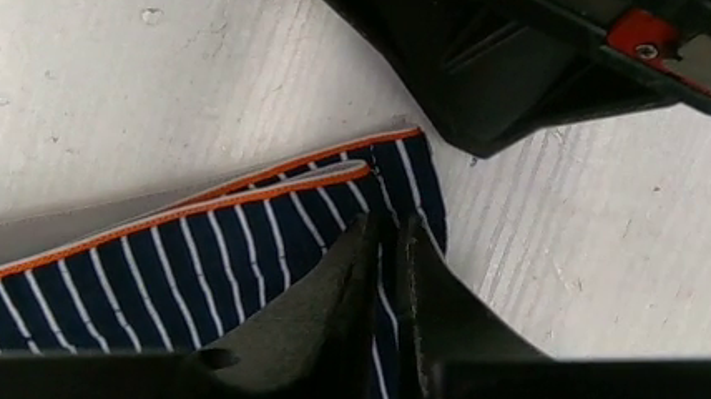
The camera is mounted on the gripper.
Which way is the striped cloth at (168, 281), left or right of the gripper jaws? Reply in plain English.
Confirmed: left.
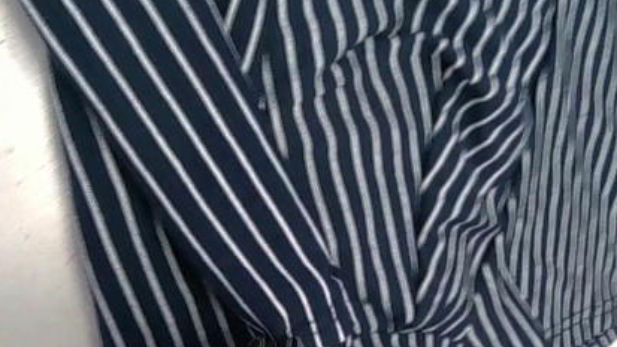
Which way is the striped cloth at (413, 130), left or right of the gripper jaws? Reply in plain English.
Confirmed: right.
